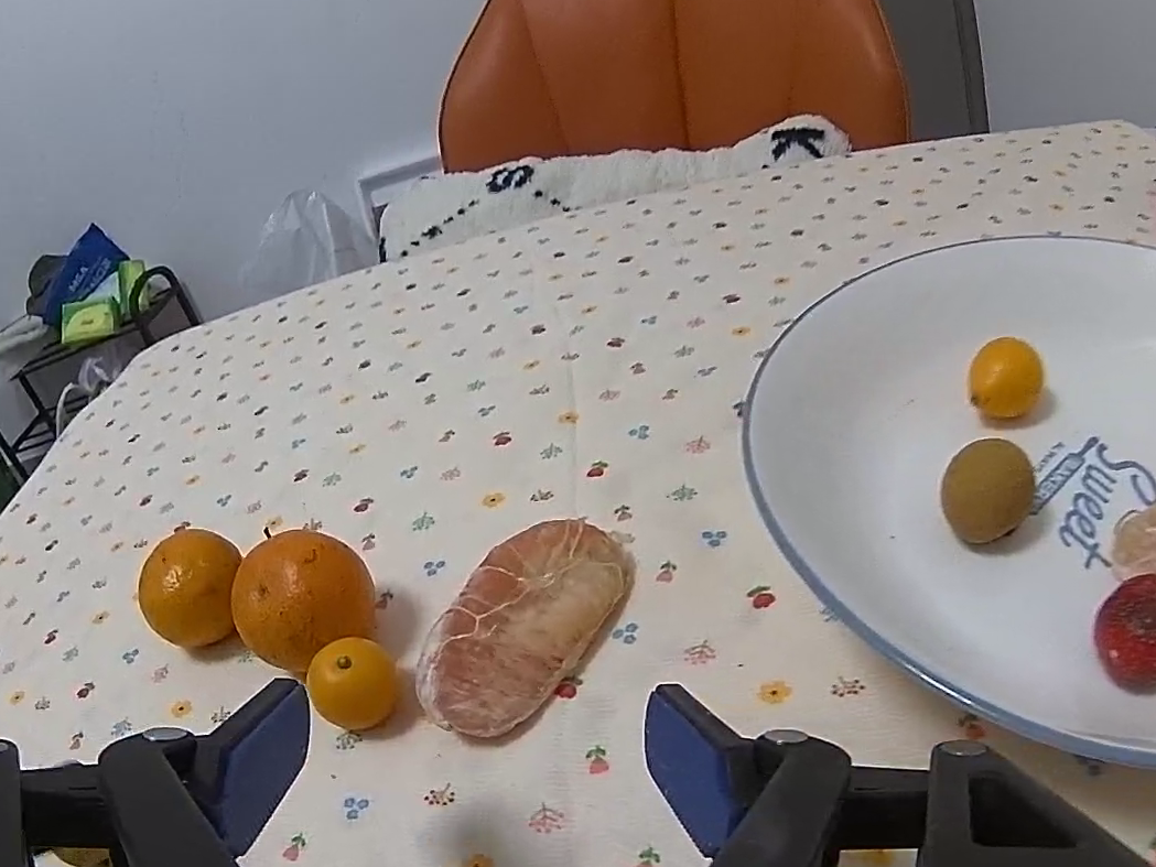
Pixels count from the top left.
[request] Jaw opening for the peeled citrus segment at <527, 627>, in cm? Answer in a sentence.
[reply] A gripper closing on the peeled citrus segment at <527, 627> needs an opening of about 4 cm.
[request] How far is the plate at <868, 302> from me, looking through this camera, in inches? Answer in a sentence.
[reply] The camera sees the plate at <868, 302> at a depth of 9 in.
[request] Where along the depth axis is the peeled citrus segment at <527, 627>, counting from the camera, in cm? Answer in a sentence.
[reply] Along the camera's viewing axis, the peeled citrus segment at <527, 627> is 21 cm out.
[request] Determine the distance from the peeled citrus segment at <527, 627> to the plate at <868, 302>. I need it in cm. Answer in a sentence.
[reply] A string stretched from the peeled citrus segment at <527, 627> to the plate at <868, 302> would measure 15 cm.
